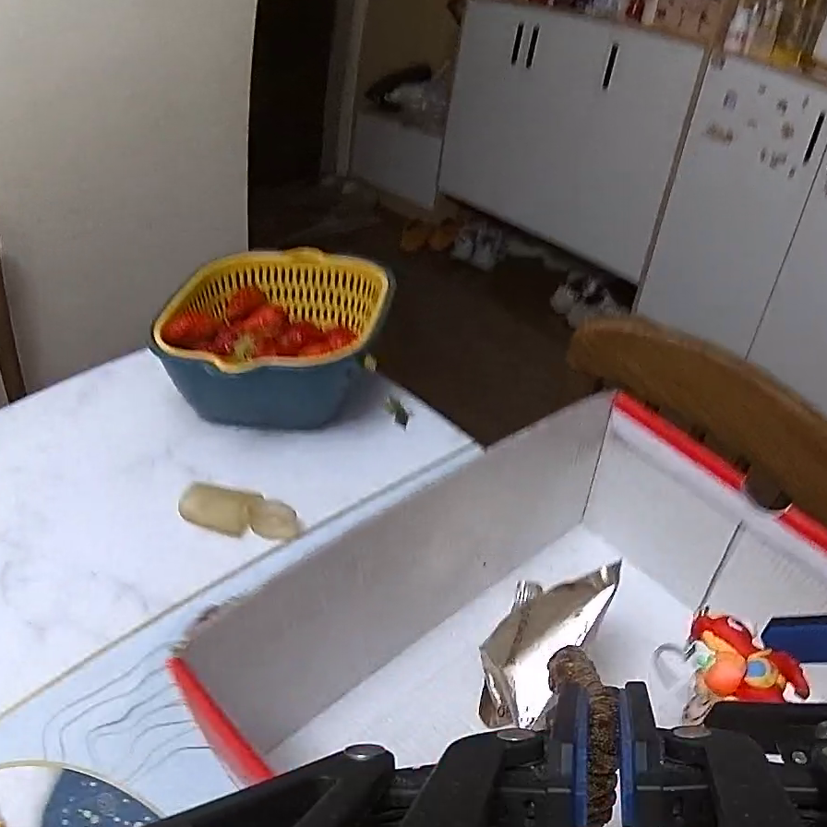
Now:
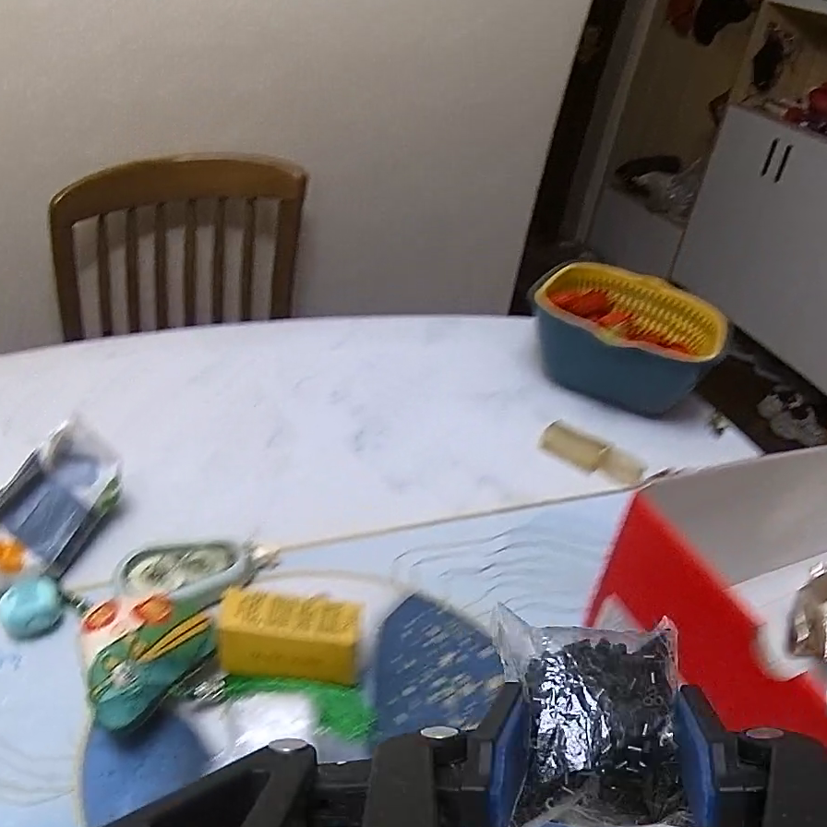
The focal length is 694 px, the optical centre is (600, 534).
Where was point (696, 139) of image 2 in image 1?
[444, 41]
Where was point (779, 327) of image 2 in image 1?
[557, 215]
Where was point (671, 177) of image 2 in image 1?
[422, 87]
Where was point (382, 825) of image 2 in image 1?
on the gripper
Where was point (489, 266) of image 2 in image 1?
[215, 245]
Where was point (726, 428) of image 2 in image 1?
[413, 411]
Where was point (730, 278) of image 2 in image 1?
[498, 176]
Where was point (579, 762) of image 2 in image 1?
out of view
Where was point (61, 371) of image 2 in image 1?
out of view
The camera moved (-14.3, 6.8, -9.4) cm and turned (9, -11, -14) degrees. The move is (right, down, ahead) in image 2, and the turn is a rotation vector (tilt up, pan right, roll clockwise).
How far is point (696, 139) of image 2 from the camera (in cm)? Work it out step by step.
Same point in image 1: (444, 41)
Lens distortion: too large to triangulate
Depth ≈ 274.7 cm
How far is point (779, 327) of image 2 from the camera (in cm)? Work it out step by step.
Same point in image 1: (557, 215)
Lens distortion: too large to triangulate
Depth ≈ 237.2 cm
